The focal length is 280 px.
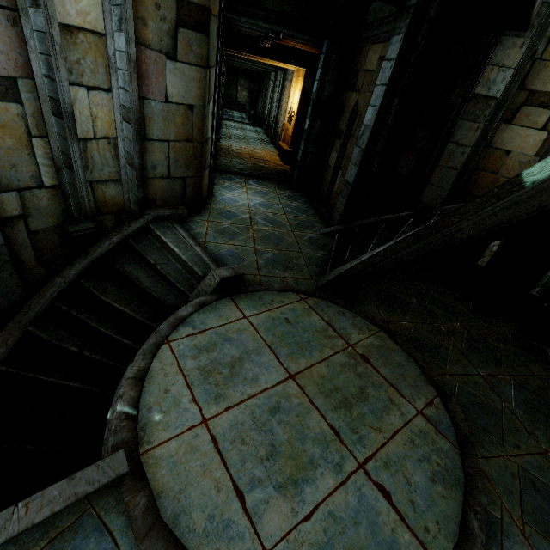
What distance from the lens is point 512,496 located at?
2.46 m

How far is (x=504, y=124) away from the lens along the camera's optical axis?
15.0 ft

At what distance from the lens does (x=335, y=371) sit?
3217 millimetres

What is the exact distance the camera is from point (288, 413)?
2.68 meters

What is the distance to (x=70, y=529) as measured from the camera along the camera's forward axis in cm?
176

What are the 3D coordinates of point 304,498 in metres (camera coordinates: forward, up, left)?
(2.14, -1.74, -0.23)

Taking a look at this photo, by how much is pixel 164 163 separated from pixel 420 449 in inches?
219

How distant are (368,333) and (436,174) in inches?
132

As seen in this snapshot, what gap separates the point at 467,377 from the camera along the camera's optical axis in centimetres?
356

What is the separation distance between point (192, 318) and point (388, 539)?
2750 mm

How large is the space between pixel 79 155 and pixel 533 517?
6597mm

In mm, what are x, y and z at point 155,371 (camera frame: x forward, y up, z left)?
(2771, -974, 1208)

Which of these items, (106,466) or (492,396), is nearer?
(106,466)

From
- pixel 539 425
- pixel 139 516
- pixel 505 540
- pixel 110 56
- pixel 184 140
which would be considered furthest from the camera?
pixel 184 140

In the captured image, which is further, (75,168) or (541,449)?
(75,168)

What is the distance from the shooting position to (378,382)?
3205 millimetres

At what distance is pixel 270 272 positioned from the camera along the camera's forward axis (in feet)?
15.3

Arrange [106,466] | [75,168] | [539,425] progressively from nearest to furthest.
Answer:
[106,466] → [539,425] → [75,168]

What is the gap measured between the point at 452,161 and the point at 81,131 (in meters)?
5.99

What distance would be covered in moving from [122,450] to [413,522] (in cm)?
233

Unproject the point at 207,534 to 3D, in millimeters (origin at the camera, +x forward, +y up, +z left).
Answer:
(1869, -1761, 459)

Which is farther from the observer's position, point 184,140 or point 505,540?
point 184,140

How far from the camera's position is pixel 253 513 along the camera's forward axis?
79.0 inches
